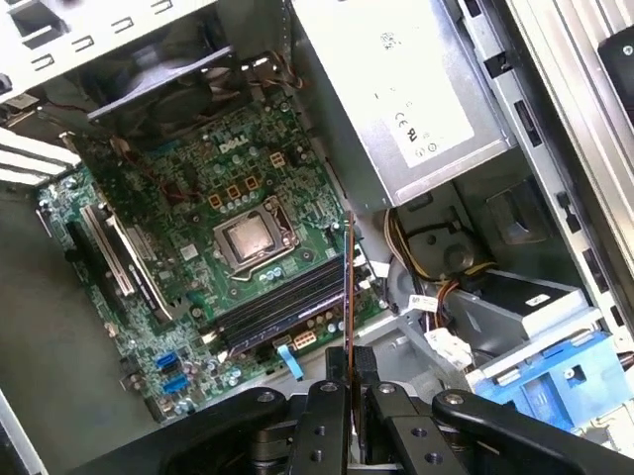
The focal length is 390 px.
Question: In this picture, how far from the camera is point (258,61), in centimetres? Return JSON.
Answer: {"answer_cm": 32.7}

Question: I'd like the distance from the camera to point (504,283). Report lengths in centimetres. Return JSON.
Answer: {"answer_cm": 29.4}

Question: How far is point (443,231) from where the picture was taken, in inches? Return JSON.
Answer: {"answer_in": 15.0}

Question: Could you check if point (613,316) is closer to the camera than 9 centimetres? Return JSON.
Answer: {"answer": false}

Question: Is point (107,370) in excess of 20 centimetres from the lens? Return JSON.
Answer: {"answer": true}

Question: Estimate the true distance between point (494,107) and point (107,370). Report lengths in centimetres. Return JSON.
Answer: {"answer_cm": 35.8}

